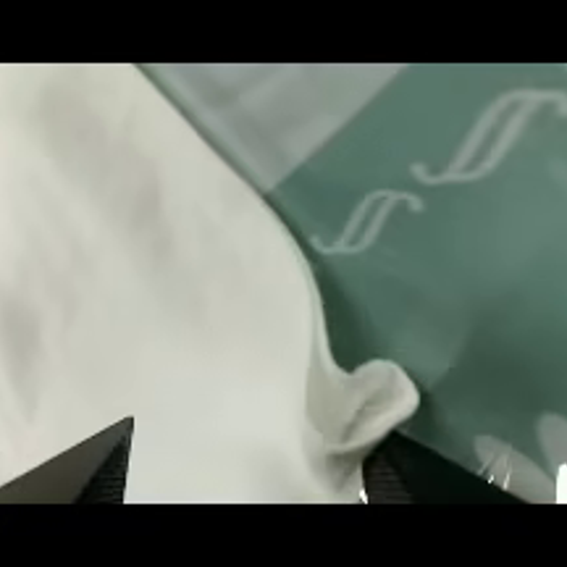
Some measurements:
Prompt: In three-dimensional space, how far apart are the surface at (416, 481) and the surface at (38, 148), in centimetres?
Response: 17.0 centimetres

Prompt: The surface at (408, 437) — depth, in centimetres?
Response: 17.5 centimetres

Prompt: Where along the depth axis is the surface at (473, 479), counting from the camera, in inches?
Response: 5.7 inches

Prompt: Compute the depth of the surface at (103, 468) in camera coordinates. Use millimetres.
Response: 156 millimetres

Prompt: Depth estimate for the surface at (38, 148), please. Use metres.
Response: 0.217 metres

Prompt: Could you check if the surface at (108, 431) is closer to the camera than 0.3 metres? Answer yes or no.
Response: yes

